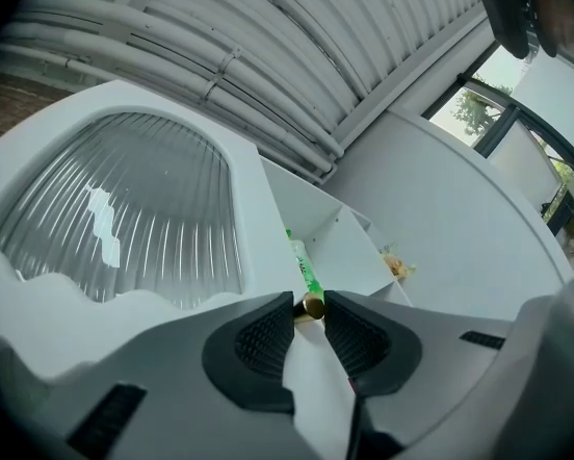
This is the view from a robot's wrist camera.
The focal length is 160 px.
Is the spot at (441, 125) further away from the camera than the spot at (310, 232)?
Yes
Do you see a brass knob anywhere?
Yes
